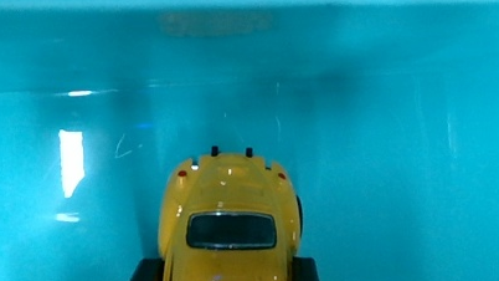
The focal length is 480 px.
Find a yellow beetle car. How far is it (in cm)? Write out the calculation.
Location: (231, 211)
Endpoints: (164, 271), (290, 273)
Size in pixels = √((290 − 164)² + (273 − 271)²) = 126 px
True size ≈ 3.6 cm
Depth = focal length × true size ÷ size in pixels = 480 × 3.6 ÷ 126 = 13.7 cm
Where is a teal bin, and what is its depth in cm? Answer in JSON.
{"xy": [457, 124], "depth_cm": 18.8}
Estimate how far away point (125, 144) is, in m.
0.163
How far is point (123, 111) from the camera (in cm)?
16.3
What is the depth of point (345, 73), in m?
0.175
